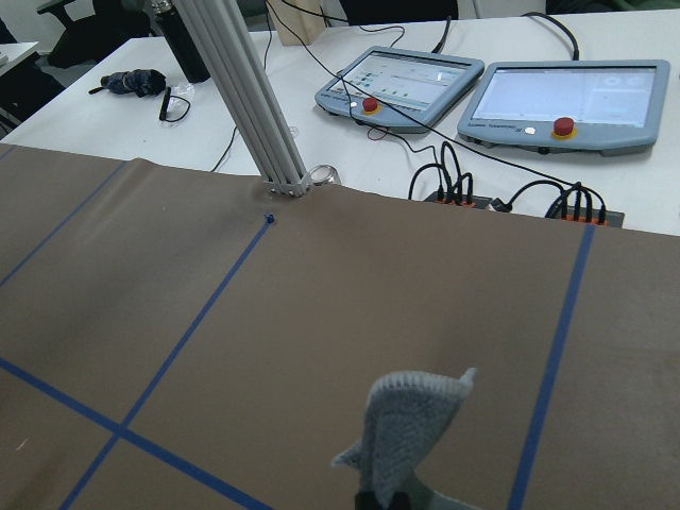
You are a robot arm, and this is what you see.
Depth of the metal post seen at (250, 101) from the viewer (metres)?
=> 0.602 metres
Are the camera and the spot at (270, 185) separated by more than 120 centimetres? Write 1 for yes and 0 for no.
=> 0
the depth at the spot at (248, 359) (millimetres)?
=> 550 millimetres
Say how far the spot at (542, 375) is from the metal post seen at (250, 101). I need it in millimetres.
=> 446 millimetres
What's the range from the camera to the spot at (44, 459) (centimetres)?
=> 53.6 centimetres
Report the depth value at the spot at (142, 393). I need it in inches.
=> 22.0 inches
